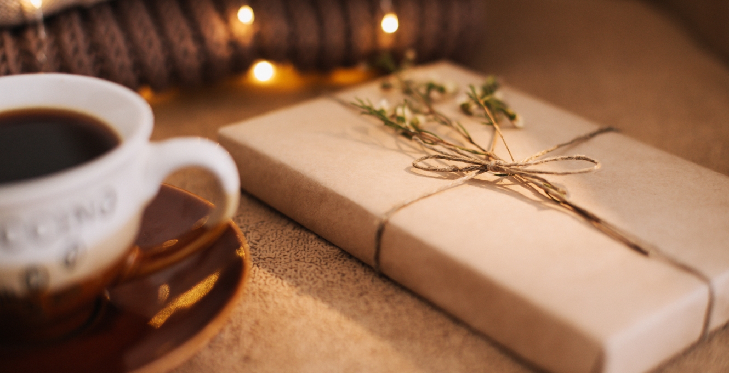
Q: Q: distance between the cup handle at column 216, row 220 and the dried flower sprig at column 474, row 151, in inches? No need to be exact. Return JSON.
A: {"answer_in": 5}
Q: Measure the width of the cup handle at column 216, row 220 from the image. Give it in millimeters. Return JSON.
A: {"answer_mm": 34}
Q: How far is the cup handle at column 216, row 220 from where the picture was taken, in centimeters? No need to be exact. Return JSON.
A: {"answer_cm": 30}
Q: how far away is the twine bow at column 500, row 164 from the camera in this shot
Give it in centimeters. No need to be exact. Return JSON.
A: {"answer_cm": 36}
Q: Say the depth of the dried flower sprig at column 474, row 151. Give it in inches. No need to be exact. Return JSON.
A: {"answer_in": 15}
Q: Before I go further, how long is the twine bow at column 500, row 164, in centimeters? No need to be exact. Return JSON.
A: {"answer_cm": 8}
